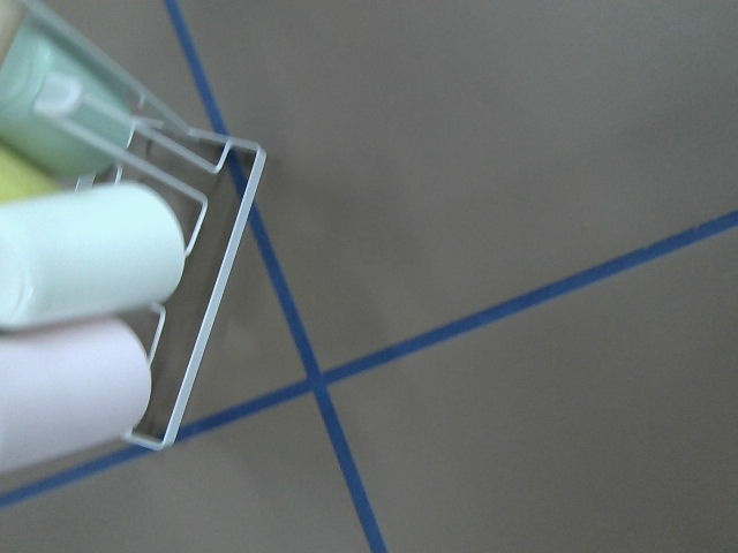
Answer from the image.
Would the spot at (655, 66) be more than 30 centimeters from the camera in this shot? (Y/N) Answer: Y
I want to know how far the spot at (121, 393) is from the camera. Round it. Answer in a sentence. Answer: Along the camera's viewing axis, the spot at (121, 393) is 0.27 meters out.
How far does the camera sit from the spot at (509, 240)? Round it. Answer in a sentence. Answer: The camera sees the spot at (509, 240) at a depth of 0.36 meters.
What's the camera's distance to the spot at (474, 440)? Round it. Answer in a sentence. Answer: The distance from the camera to the spot at (474, 440) is 0.34 meters.
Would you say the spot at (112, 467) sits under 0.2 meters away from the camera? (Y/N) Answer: N
